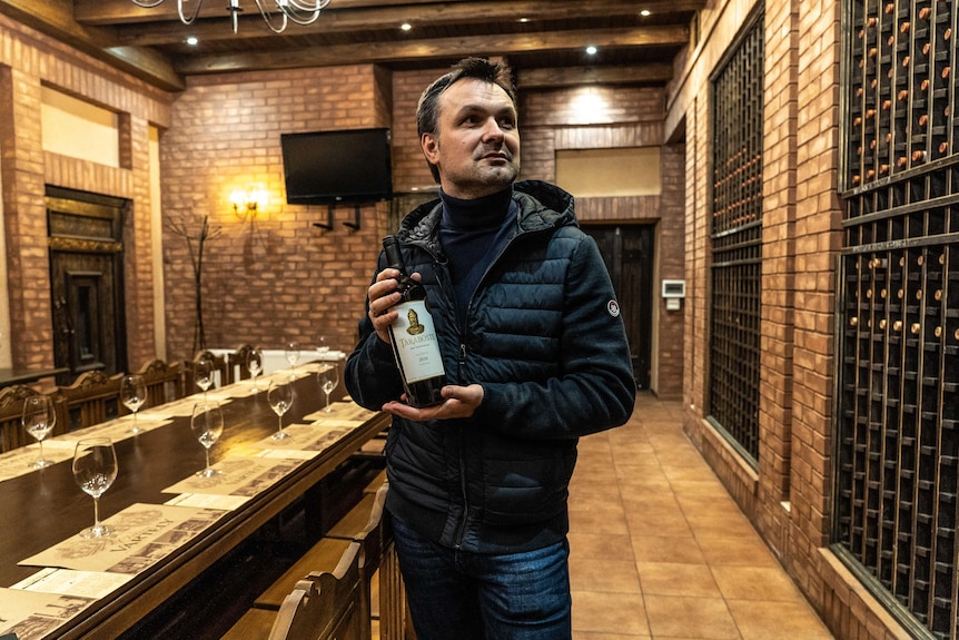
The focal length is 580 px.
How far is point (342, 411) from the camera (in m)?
2.75
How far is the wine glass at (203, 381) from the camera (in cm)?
286.1
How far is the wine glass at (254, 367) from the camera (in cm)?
353.3
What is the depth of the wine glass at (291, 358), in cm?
365.5
